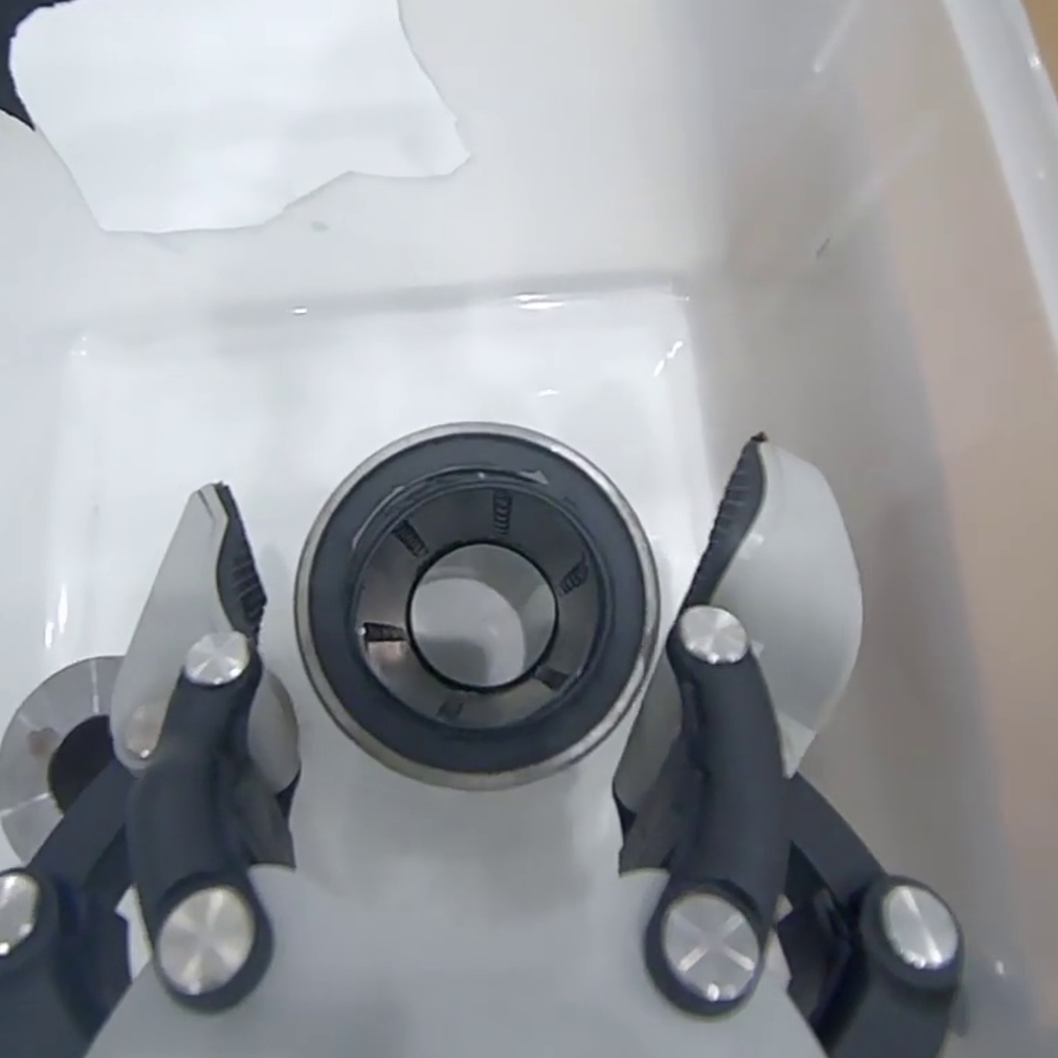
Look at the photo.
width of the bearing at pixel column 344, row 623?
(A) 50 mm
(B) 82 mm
A

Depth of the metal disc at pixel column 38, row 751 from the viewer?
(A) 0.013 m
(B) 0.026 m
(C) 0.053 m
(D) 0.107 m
D

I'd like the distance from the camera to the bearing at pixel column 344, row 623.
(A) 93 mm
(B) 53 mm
A

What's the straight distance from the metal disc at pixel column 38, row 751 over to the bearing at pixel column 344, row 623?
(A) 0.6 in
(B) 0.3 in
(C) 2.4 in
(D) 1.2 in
C

